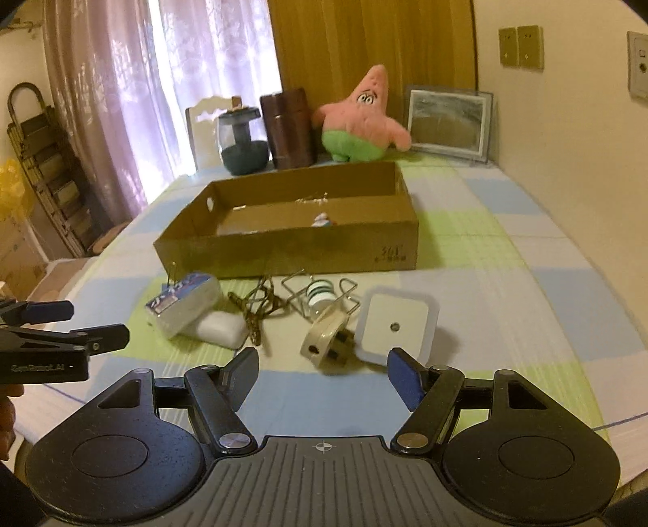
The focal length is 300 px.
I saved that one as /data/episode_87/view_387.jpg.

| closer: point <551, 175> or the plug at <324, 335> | The plug at <324, 335> |
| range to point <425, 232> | 41.5 cm |
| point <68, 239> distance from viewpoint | 157.4 cm |
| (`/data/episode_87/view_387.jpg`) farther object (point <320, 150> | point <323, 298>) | Point <320, 150> |
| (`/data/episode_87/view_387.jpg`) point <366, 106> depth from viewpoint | 59.4 cm |
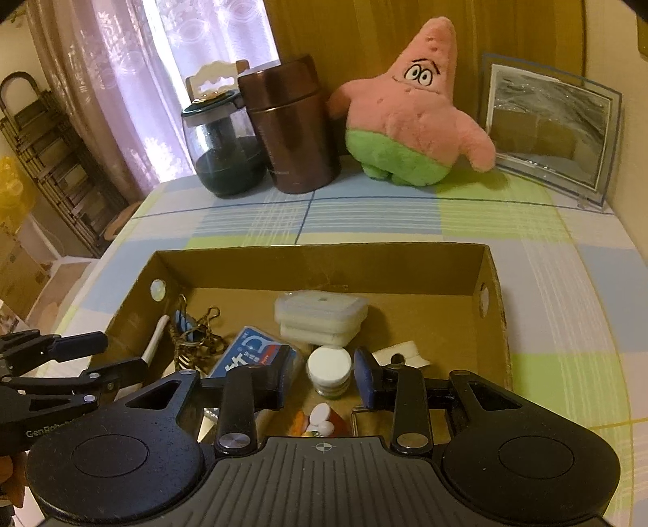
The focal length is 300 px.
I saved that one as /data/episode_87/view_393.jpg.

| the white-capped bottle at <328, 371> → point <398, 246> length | 11.2 cm |
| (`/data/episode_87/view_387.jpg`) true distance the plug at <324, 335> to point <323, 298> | 6.1 cm |
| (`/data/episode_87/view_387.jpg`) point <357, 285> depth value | 34.7 cm |
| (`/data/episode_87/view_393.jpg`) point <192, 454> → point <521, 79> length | 50.0 cm |
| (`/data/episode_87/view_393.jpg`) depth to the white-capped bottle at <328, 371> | 21.0 cm |
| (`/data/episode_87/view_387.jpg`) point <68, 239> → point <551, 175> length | 250.5 cm |
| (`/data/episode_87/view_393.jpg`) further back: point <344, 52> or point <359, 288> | Point <344, 52> |
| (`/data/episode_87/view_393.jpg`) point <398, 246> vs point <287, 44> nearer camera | Point <398, 246> |
